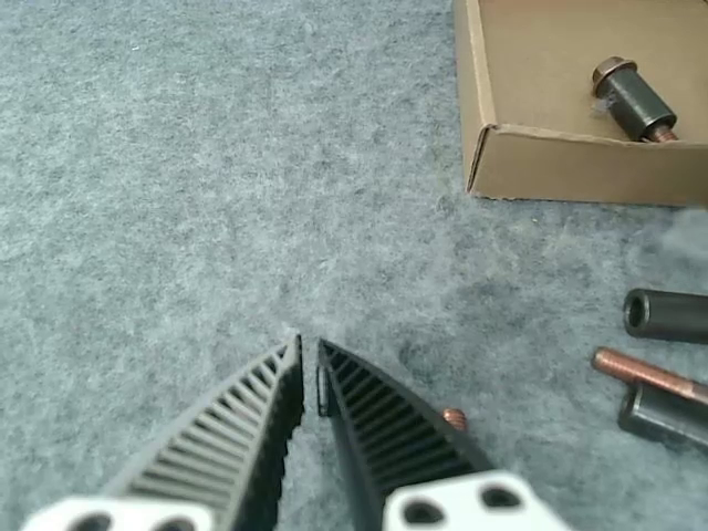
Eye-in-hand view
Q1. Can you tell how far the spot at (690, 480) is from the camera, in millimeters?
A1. Approx. 155 mm

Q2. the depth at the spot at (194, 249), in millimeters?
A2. Approx. 196 mm

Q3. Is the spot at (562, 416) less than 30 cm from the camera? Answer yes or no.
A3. Yes

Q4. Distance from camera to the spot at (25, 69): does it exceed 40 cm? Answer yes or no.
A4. No

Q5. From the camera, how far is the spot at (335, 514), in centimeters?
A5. Approx. 15.4 cm

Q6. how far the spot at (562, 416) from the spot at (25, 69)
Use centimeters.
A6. Approx. 28.6 cm

